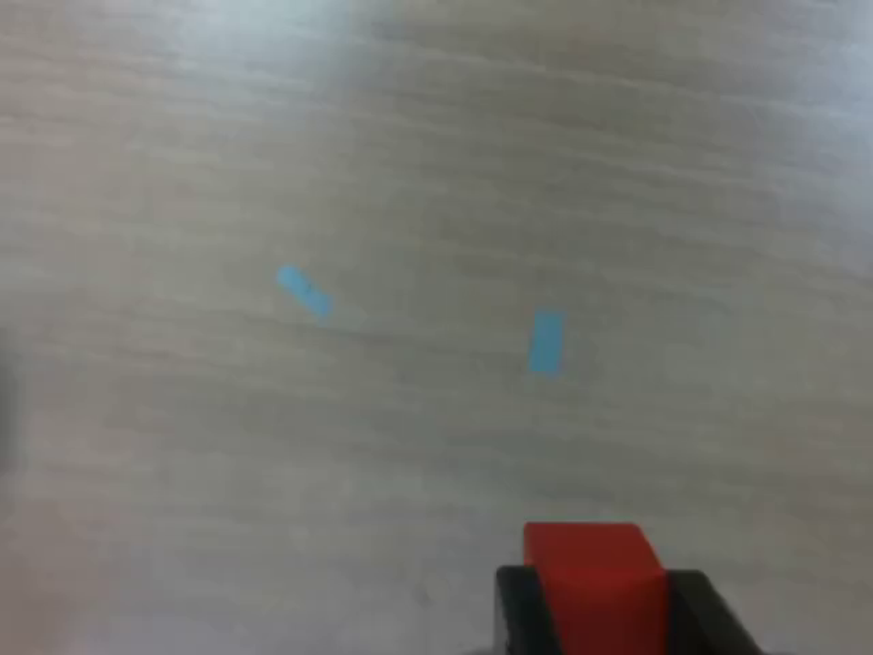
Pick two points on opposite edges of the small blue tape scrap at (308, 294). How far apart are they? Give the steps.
Physical span ≈ 2.5 cm
Edges: (280, 268), (329, 313)
Span in the image = √((329 − 280)² + (313 − 268)²) = 67 px
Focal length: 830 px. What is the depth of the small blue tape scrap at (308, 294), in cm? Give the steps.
Distance from the camera = focal length × physical span / span in the image = 830 × 2.5 / 67 = 31.0 cm
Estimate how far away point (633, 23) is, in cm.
28.5
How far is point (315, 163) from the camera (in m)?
0.299
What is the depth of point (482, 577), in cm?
34.4
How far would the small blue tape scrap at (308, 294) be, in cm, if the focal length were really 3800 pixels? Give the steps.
Distance from the camera = focal length × physical span / span in the image = 3800 × 2.5 / 67 = 141.8 cm
